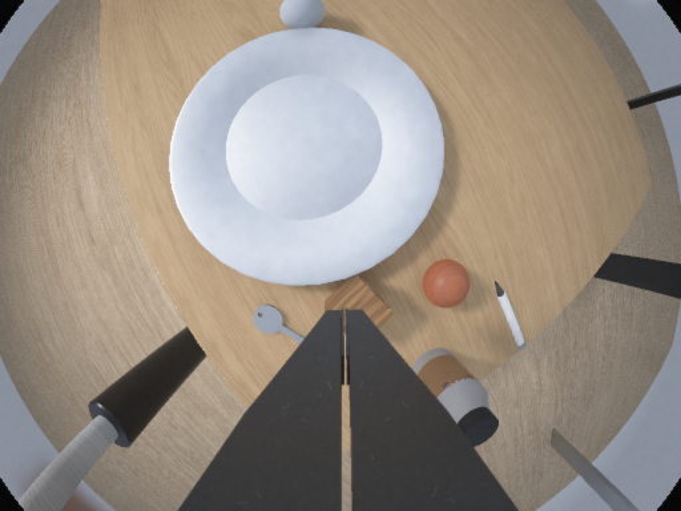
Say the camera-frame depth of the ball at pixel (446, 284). about 6.9 inches
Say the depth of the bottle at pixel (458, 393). about 6.0 inches
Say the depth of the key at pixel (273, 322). about 8.1 inches
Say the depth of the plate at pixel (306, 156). about 7.5 inches
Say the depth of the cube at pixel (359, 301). about 6.8 inches
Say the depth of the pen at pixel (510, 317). about 8.4 inches
